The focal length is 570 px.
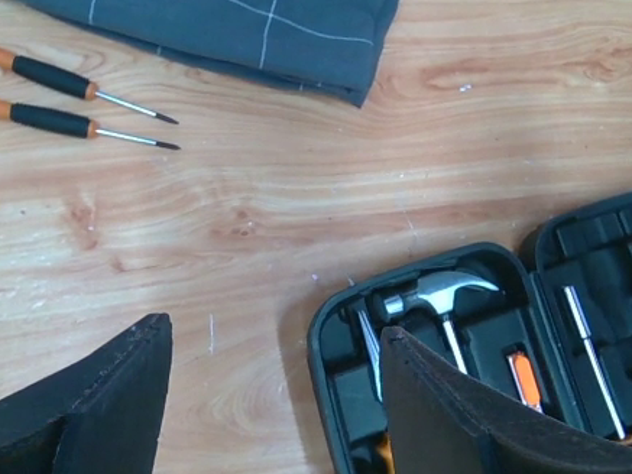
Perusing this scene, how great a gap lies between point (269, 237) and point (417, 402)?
242 millimetres

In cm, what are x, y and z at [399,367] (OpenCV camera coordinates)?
(1.8, 2.8, 12.1)

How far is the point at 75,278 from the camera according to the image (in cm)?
30.8

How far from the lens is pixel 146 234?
0.323 meters

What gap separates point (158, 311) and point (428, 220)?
0.590 feet

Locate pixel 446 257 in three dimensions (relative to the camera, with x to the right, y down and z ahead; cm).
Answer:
(7.5, 1.3, 33.5)

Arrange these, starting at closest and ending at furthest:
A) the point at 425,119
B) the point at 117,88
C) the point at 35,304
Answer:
the point at 35,304 < the point at 117,88 < the point at 425,119

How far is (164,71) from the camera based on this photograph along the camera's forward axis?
1.119 ft

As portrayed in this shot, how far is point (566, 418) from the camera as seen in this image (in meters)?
0.341

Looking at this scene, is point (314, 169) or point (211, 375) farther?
point (314, 169)

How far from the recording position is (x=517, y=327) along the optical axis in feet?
1.135

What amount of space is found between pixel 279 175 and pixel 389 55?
11.4 centimetres

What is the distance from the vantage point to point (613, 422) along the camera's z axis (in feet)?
1.169

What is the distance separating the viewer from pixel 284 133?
1.166ft

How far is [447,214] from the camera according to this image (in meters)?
0.377

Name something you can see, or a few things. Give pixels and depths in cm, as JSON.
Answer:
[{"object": "worktop", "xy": [237, 198], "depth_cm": 34.1}]

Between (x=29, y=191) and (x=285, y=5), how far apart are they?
0.184 metres

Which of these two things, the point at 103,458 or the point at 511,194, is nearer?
the point at 103,458
